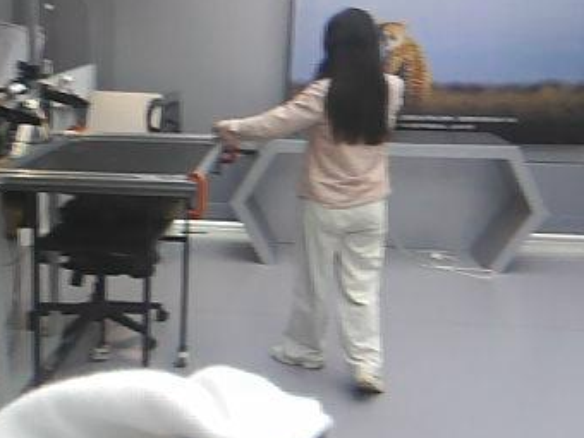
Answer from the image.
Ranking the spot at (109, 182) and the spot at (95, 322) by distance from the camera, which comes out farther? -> The spot at (95, 322), by depth.
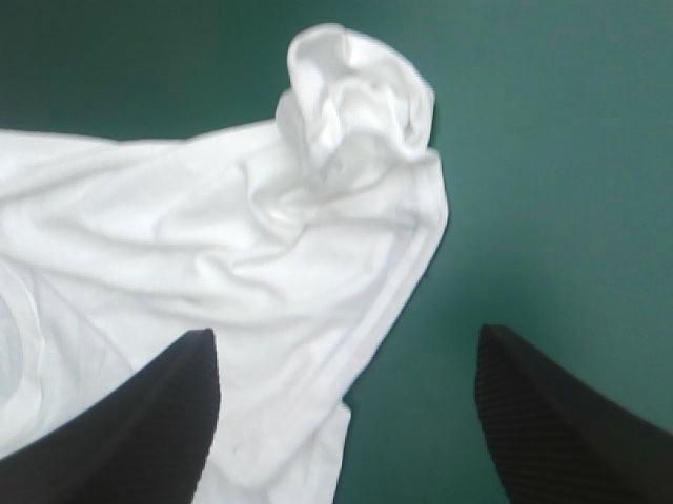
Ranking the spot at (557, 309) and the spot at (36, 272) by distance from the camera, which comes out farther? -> The spot at (36, 272), by depth.
